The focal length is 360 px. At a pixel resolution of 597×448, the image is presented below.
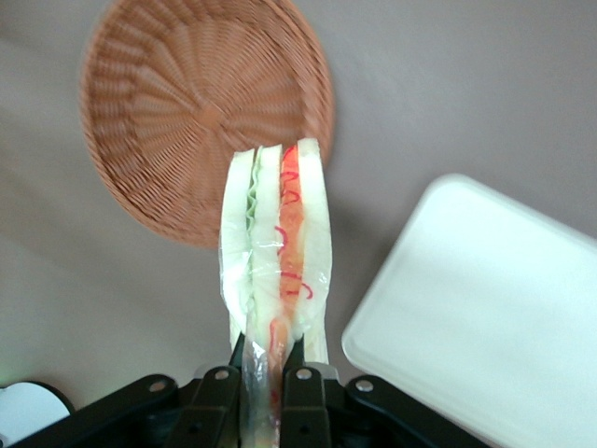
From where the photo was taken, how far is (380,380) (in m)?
0.112

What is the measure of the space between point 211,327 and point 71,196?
267mm

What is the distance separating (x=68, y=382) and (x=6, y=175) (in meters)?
0.333

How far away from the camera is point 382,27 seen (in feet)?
1.260

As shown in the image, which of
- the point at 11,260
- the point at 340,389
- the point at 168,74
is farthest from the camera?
the point at 11,260

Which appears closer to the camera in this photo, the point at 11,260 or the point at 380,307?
the point at 380,307

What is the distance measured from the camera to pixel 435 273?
0.430m

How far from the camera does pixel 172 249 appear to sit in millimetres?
491

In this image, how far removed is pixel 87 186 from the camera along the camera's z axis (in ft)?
1.620

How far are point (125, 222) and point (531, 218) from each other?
505 mm

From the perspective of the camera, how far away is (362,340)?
46.5 centimetres

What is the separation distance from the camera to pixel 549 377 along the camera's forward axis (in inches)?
16.99

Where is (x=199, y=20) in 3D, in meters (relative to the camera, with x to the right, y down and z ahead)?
(-0.114, -0.234, 0.402)

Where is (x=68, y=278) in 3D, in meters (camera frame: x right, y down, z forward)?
(-0.345, 0.074, 0.534)

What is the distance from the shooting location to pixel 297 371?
0.385 feet

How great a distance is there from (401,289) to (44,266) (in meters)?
0.516

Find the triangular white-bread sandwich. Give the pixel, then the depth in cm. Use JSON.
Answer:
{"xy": [277, 243], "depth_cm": 16.1}

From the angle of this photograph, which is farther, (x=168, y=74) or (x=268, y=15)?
(x=168, y=74)
